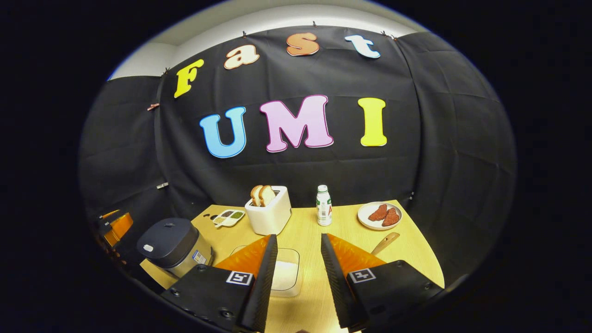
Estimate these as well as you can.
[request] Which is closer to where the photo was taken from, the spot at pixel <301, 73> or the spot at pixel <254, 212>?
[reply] spot at pixel <254, 212>
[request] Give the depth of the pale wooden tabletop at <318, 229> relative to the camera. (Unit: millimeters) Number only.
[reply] 602
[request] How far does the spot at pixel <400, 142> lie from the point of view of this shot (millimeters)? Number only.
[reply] 759
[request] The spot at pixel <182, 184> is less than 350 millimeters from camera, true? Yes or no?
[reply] no
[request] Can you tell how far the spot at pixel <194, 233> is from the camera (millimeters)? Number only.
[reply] 348
